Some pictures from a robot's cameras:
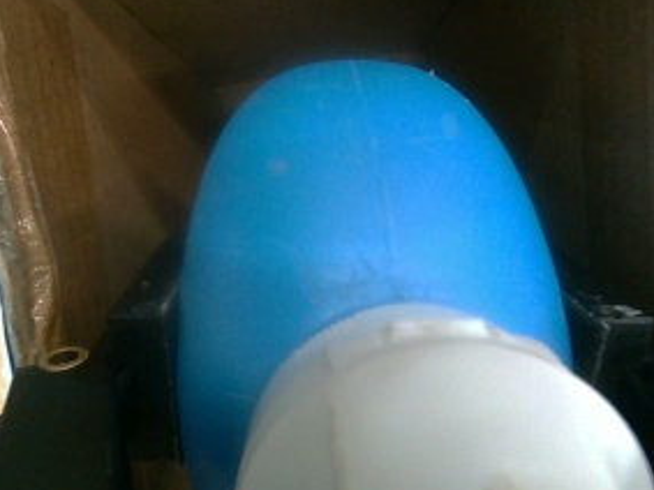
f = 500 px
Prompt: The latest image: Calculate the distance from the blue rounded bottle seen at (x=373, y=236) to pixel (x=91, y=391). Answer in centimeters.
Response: Taking depth into account, the blue rounded bottle seen at (x=373, y=236) and pixel (x=91, y=391) are 4.6cm apart.

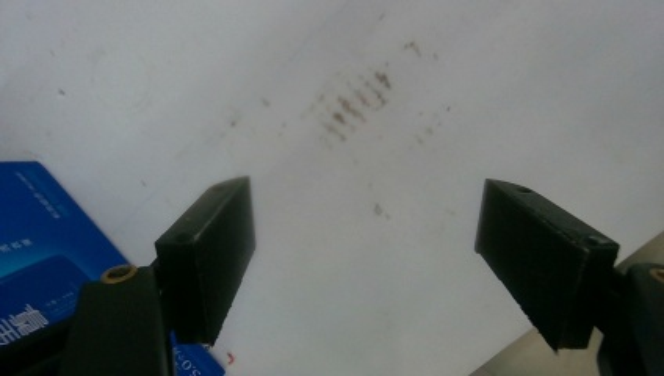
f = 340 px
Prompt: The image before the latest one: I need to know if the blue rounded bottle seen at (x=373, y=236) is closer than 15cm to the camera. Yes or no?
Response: yes

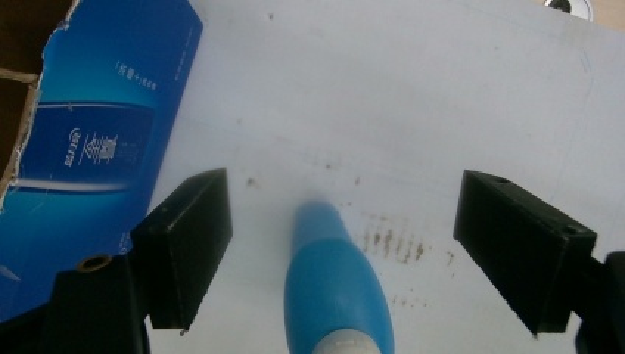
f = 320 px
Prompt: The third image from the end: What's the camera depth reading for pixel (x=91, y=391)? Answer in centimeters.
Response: The camera is separated from pixel (x=91, y=391) by 6.8cm.

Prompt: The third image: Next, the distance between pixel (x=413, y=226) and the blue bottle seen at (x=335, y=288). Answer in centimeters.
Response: The distance separating pixel (x=413, y=226) and the blue bottle seen at (x=335, y=288) is roughly 19.1cm.

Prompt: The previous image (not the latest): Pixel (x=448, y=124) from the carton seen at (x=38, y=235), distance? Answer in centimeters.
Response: The straight-line distance between pixel (x=448, y=124) and the carton seen at (x=38, y=235) is 31.5cm.

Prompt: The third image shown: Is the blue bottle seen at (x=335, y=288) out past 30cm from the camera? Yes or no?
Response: no

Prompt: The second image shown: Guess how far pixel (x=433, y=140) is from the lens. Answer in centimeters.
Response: The estimated depth of pixel (x=433, y=140) from the camera is 27.1cm.

